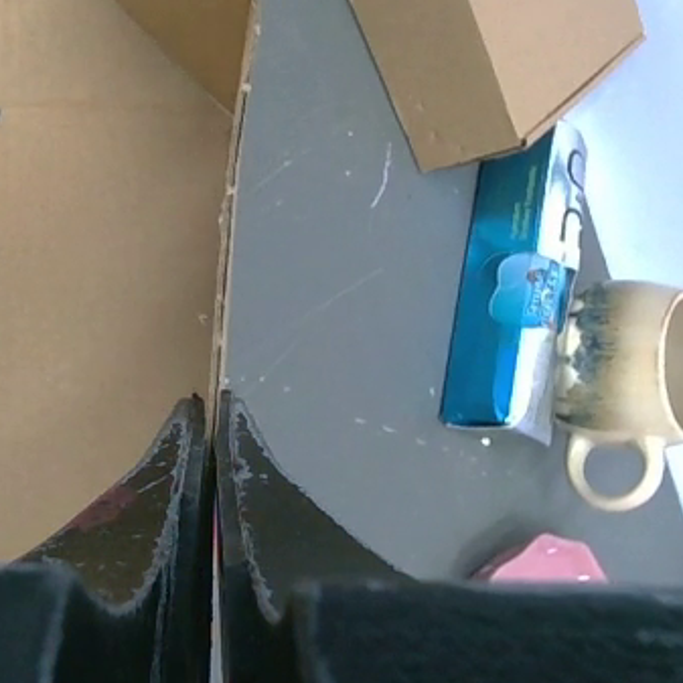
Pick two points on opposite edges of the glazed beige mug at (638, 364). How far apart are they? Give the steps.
True size ≈ 13.0 cm
Endpoints: (626, 510), (645, 282)
Size in the image = √((645 − 626)² + (510 − 282)²) = 229 px
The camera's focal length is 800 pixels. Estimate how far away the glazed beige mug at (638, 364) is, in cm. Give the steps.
Distance = focal length × true size ÷ size in the image = 800 × 13.0 ÷ 229 = 45.4 cm
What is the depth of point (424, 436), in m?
0.433
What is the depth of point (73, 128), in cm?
18.9
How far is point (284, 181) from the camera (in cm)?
37.9
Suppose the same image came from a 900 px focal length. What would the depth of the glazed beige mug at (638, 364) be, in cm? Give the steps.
Distance = focal length × true size ÷ size in the image = 900 × 13.0 ÷ 229 = 51.1 cm
